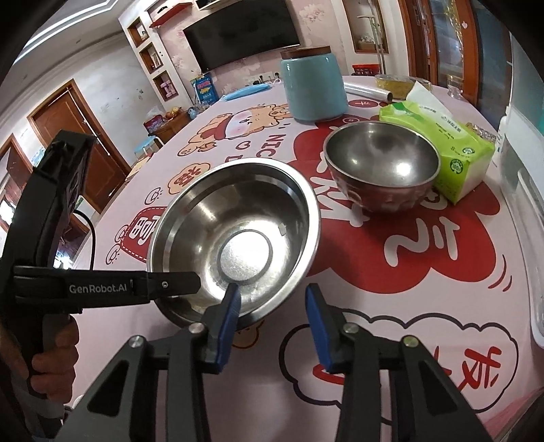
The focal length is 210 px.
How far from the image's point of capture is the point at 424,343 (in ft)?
0.345

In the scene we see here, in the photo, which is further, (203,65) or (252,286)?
(203,65)

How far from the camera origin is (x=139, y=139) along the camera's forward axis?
9.016 ft

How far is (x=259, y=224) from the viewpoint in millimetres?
197

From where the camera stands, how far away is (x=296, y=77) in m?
0.263

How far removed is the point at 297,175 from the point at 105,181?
11.762 ft

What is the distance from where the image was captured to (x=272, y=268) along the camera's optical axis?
0.172m

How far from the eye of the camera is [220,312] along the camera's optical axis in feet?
0.303

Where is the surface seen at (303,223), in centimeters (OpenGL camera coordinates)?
(2.3, 0.8, -15.7)

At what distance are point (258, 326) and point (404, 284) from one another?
0.120m

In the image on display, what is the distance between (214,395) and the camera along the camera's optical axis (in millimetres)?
124

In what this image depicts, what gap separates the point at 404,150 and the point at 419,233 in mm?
82

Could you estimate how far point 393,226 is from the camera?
0.169 meters

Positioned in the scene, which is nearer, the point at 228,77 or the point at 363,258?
the point at 363,258

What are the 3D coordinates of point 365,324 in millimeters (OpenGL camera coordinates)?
(67, -65, -130)

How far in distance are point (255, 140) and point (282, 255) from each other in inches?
9.66

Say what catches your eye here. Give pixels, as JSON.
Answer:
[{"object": "wall-mounted TV", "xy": [242, 32]}]
